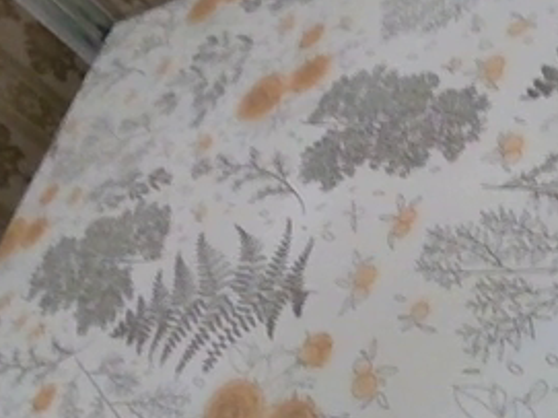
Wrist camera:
* **farther from camera (the spot at pixel (x=91, y=332) vs the spot at pixel (x=379, y=186)):** spot at pixel (x=91, y=332)
* **farther from camera (the spot at pixel (x=233, y=141) vs the spot at pixel (x=353, y=404)):** spot at pixel (x=233, y=141)
* **farther from camera (the spot at pixel (x=445, y=29) vs the spot at pixel (x=264, y=367)):** spot at pixel (x=445, y=29)
* **the spot at pixel (x=138, y=173) range from camera (centimeters):** 61.1
